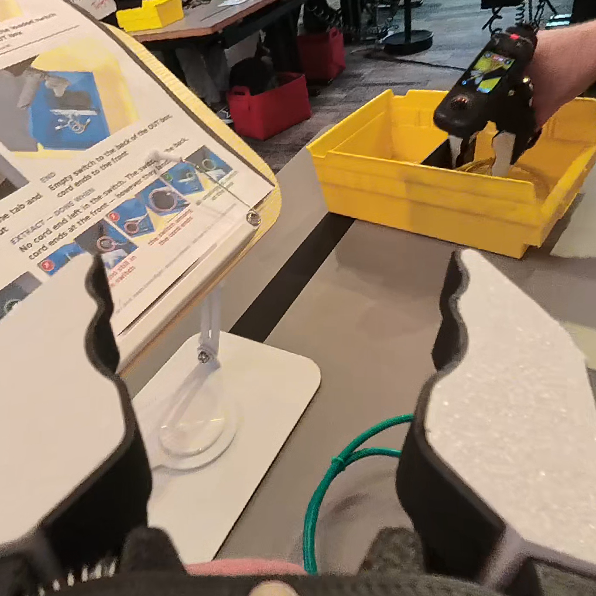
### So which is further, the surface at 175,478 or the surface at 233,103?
It would be the surface at 233,103.

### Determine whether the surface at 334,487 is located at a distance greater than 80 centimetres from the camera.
No.

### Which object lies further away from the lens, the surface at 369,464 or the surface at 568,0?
The surface at 568,0 is the farther one.

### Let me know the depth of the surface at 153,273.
Roughly 31 centimetres.

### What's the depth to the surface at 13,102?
Close to 31 centimetres.

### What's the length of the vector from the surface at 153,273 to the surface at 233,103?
About 278 centimetres.

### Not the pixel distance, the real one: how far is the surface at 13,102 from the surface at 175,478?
Straight line: 31 centimetres.

